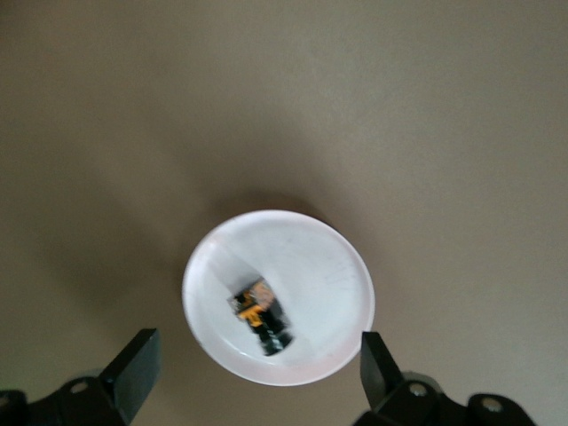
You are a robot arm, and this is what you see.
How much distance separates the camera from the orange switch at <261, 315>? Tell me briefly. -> 31.6cm.
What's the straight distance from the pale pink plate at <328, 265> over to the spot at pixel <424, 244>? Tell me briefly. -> Best guess: 9.3cm.
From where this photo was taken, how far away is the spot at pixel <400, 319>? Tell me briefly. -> 34.5cm, roughly.
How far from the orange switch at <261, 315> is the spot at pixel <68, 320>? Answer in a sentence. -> My estimate is 23.1cm.
